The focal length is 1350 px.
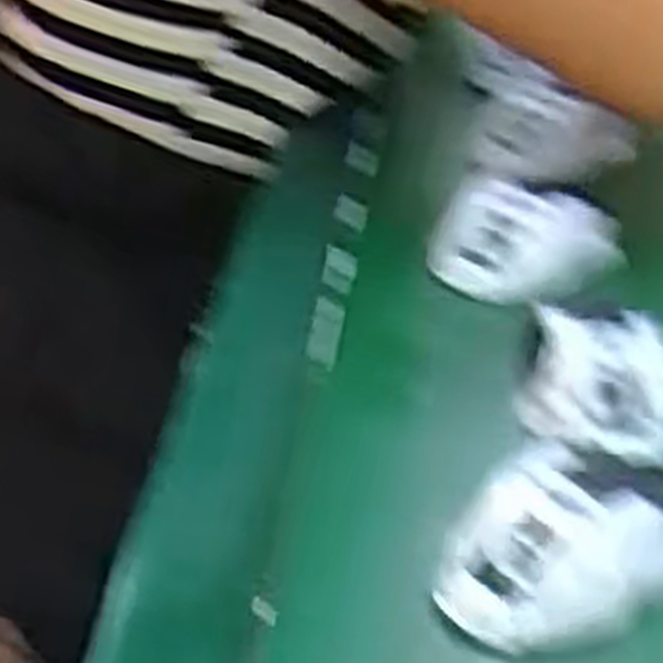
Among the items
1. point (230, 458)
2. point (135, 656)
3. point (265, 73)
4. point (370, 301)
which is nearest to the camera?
point (135, 656)

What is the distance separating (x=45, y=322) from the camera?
87.0 cm

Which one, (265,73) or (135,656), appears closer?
(135,656)

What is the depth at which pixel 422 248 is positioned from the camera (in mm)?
686

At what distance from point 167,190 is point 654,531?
43.2cm

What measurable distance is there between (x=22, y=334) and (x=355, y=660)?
1.602 ft

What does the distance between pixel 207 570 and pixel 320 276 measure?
0.222 metres

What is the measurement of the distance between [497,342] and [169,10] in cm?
28.3

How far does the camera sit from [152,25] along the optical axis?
2.525ft

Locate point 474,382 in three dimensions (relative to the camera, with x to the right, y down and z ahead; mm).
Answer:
(64, 23, 605)

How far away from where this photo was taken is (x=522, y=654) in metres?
0.456

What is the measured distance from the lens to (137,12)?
2.521 feet

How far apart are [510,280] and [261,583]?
235 millimetres

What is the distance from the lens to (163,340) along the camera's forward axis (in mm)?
806

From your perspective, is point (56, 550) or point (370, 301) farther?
point (56, 550)

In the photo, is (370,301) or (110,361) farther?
(110,361)

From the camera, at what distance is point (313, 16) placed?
2.573 feet

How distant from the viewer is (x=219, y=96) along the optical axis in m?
0.797

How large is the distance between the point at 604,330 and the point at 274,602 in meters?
0.187

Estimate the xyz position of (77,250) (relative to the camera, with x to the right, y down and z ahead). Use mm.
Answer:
(-152, -48, 834)

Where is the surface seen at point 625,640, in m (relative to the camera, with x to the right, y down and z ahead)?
(0.101, 0.107, 0.457)

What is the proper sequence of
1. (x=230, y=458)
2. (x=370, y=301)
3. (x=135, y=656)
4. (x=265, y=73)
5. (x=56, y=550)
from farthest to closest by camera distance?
(x=56, y=550)
(x=265, y=73)
(x=370, y=301)
(x=230, y=458)
(x=135, y=656)

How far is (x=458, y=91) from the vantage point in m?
0.853
